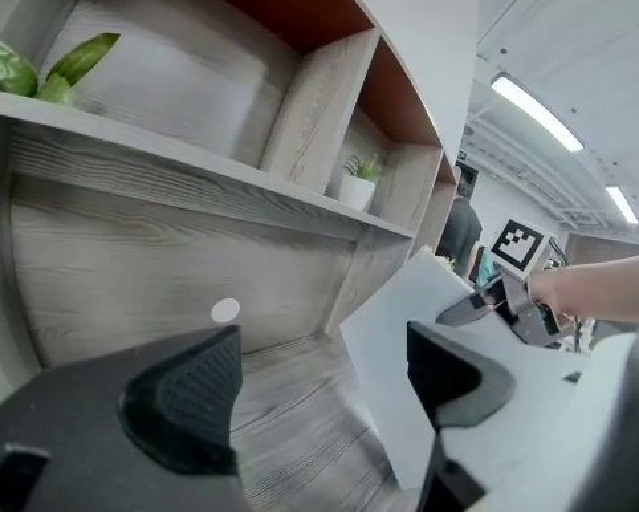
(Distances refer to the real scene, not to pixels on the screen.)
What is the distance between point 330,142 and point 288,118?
10.2 cm

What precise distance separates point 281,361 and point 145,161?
1.388 ft

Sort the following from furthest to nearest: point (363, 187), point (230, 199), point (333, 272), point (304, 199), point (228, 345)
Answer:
1. point (333, 272)
2. point (363, 187)
3. point (230, 199)
4. point (304, 199)
5. point (228, 345)

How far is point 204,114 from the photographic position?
0.608 ft

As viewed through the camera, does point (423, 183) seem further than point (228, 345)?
Yes

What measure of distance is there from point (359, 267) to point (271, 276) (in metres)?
0.234

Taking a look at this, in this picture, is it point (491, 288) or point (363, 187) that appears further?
point (363, 187)

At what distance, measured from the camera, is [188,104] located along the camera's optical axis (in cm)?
16.7

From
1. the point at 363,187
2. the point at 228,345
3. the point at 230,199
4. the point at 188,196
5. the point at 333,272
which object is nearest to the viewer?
the point at 228,345

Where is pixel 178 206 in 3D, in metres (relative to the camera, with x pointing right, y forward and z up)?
(-0.167, 0.203, 0.055)

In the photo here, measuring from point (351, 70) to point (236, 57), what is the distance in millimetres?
152

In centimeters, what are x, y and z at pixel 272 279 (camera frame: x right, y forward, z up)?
(-8.7, 36.8, -4.4)

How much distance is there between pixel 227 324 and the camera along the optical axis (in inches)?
13.32

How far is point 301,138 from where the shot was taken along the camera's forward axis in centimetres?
20.0

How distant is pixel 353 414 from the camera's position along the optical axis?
12.89 inches

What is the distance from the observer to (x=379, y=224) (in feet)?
0.941

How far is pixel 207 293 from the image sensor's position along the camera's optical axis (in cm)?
28.9

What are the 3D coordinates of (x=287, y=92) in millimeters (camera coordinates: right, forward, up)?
(-49, 233, 238)

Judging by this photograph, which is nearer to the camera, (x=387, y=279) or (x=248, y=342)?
(x=248, y=342)

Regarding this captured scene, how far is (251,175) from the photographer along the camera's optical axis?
0.436ft

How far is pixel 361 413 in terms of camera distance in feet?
1.095

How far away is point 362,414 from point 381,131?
598mm

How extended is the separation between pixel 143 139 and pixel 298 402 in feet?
1.360
